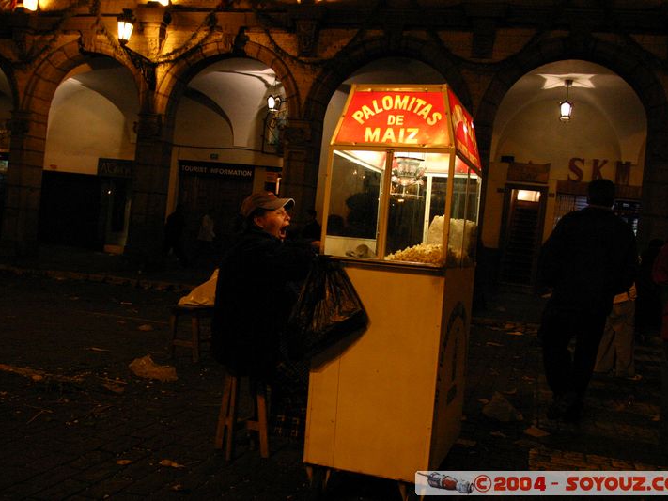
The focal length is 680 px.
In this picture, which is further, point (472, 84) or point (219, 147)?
point (219, 147)

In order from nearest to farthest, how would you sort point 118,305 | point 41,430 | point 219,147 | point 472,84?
point 41,430, point 118,305, point 472,84, point 219,147

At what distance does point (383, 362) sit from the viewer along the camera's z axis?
3.83 metres

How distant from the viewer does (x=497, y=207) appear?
19.4 meters

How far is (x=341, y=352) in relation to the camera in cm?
390

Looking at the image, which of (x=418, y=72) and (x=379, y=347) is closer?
(x=379, y=347)

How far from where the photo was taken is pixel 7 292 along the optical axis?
1180 cm

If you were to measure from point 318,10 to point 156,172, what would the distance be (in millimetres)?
5622

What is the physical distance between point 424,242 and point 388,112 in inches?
32.0

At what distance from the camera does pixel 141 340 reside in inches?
325

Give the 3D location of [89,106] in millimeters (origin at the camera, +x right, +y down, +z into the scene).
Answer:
(-8308, -4889, 22946)

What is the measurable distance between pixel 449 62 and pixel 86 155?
14.0 metres

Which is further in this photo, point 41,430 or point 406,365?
point 41,430

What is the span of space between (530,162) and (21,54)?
47.1 feet

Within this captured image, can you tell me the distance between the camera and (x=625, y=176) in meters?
18.4

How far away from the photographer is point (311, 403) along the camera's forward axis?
13.0 ft

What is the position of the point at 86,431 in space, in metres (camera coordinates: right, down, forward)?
(-1.74, 1.27, 4.74)

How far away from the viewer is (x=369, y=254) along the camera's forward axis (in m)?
4.03

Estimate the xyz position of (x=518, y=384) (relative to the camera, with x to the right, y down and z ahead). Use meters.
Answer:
(2.01, 1.47, 7.42)

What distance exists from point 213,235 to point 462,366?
1694 cm

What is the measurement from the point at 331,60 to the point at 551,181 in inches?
306

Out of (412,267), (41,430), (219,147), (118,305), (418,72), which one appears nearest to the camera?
(412,267)

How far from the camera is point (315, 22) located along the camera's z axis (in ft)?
50.3
